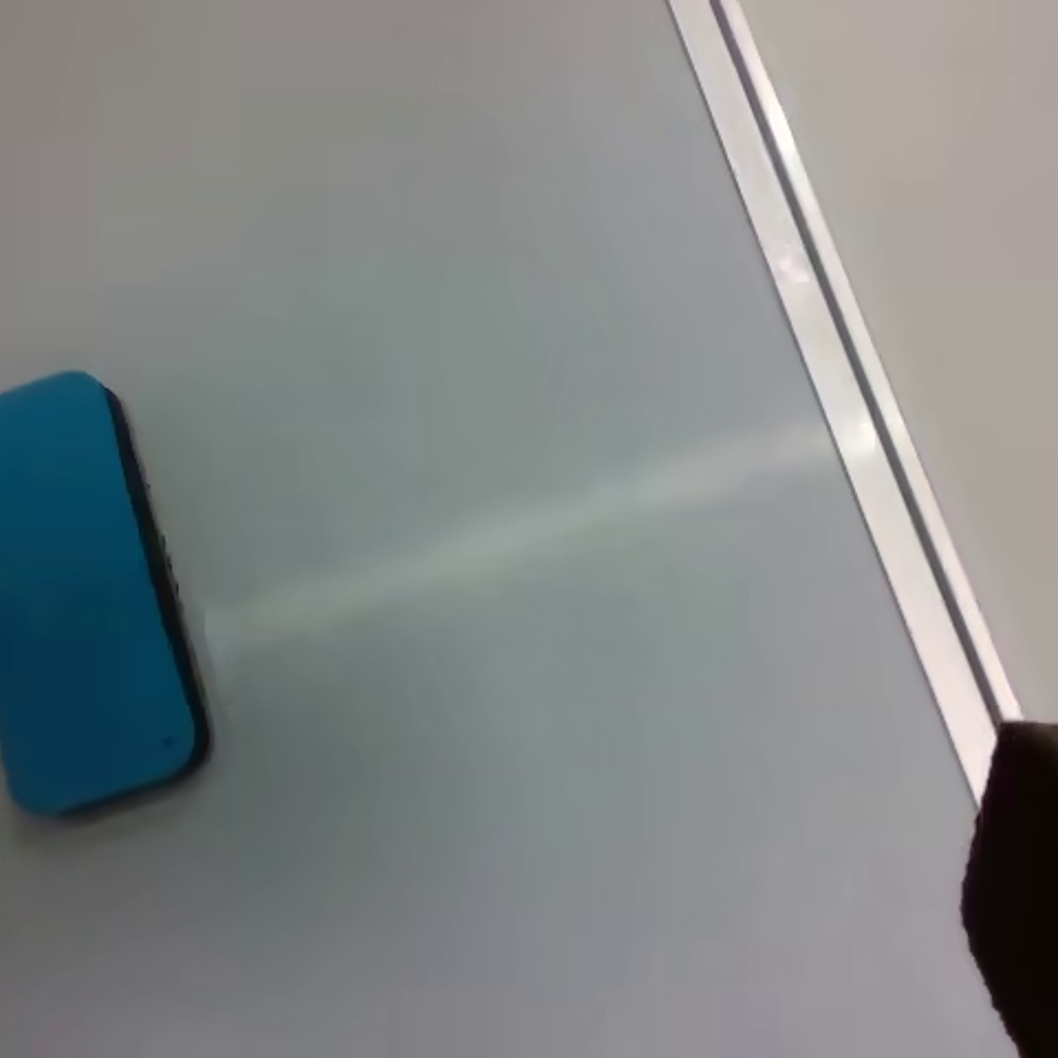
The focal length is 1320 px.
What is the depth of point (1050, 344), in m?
0.34
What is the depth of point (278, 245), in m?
0.40
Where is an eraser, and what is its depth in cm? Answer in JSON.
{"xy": [69, 591], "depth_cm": 36.8}
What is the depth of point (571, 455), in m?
0.36
